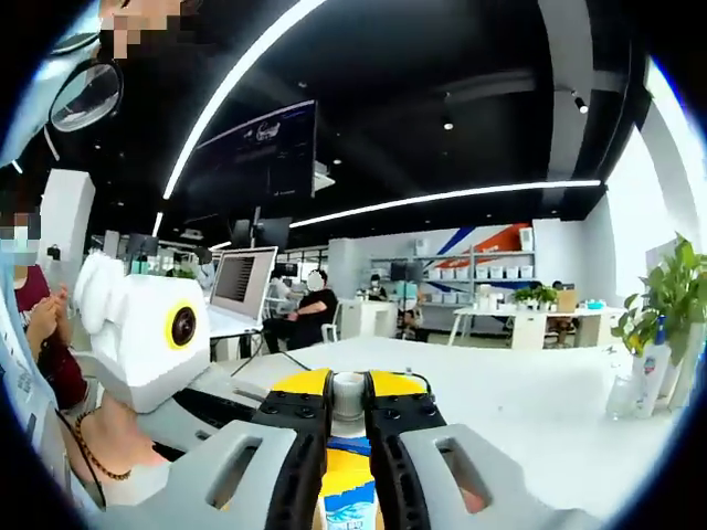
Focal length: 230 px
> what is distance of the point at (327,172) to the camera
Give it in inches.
~124.0 in
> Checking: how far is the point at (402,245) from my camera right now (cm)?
~558.1 cm
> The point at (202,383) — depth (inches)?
~4.4 in
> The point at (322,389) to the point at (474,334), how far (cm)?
~503.1 cm
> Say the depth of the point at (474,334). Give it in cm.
~419.5 cm
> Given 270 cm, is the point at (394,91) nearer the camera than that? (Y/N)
Y
